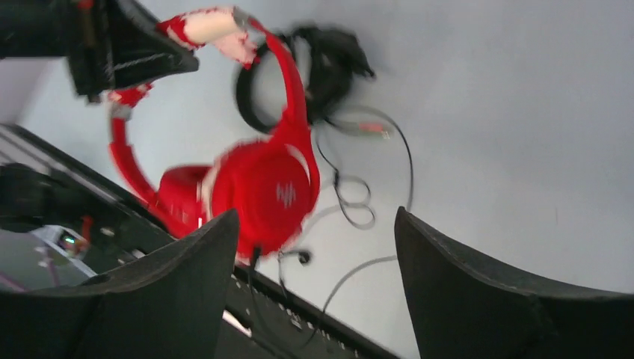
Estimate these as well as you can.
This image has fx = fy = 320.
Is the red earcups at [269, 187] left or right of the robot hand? Horizontally, the red earcups at [269, 187] is offset from the gripper to the left.
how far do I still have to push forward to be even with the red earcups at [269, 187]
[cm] In the pointing direction, the distance still to close between the jaws and the red earcups at [269, 187] is 4.2 centimeters.
